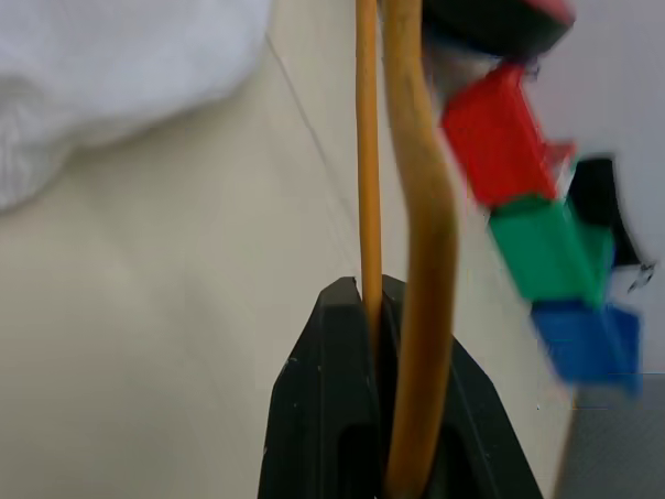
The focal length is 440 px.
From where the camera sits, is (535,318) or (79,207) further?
(535,318)

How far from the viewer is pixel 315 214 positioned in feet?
0.928

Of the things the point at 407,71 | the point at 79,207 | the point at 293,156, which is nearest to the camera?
the point at 407,71

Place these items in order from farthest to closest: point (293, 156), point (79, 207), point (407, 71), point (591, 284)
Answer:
1. point (591, 284)
2. point (293, 156)
3. point (79, 207)
4. point (407, 71)

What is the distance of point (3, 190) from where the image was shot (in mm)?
146

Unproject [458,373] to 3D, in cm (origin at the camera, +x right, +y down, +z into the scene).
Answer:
(1.9, 1.9, 6.5)

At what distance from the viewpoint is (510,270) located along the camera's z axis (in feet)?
1.620

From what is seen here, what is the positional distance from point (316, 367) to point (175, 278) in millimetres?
150

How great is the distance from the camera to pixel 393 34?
5.5 cm

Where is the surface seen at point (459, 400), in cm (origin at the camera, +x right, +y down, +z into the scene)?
(1.8, 2.1, 6.2)

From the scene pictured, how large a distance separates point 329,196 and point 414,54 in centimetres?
24.4

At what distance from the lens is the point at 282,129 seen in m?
0.277

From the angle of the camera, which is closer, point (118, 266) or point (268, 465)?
point (268, 465)

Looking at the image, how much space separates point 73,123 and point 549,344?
53.6 centimetres

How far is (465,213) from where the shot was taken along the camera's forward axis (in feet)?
1.490

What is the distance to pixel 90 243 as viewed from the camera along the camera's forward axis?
0.172 meters

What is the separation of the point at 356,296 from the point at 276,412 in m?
0.025

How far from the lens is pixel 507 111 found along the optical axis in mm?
394

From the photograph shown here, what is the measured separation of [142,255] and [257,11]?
0.603 feet

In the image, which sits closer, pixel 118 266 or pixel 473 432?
pixel 473 432

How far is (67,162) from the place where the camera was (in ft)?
0.553

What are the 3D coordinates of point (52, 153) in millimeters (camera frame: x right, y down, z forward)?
(-104, -36, 157)

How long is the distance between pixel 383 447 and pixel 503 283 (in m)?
0.465
